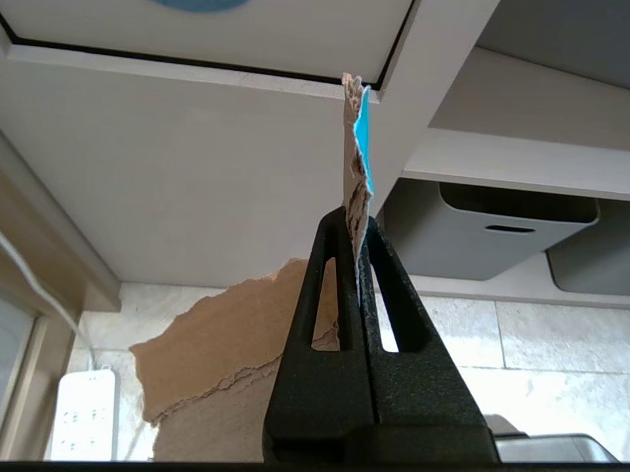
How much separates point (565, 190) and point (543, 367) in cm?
51.9

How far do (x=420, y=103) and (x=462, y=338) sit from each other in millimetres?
652

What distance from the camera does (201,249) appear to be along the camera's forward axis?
0.674 meters

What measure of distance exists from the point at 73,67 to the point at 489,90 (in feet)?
1.608

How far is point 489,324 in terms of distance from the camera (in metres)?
0.915

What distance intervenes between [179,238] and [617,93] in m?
0.667

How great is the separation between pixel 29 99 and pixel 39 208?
0.567ft

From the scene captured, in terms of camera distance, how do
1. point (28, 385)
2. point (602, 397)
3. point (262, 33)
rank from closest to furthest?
point (262, 33) < point (28, 385) < point (602, 397)

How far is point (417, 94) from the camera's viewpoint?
0.367 metres

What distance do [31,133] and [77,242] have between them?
24.0 centimetres

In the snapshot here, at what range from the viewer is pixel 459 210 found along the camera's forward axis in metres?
0.623

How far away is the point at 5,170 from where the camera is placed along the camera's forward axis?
42.7 centimetres

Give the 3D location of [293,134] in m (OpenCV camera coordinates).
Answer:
(-0.021, -0.099, 0.415)

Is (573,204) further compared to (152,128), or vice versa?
(573,204)

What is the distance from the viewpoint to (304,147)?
0.434 meters

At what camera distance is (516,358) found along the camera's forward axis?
0.891m

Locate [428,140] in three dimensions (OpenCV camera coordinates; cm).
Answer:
(13.8, -11.6, 52.1)

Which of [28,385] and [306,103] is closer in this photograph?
[306,103]

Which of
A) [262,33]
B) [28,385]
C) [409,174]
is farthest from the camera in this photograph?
[28,385]

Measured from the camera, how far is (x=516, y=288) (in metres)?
0.920

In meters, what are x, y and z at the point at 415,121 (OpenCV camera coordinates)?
(0.093, -0.106, 0.398)

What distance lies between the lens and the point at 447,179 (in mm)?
514

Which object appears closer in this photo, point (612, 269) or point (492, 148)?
point (492, 148)
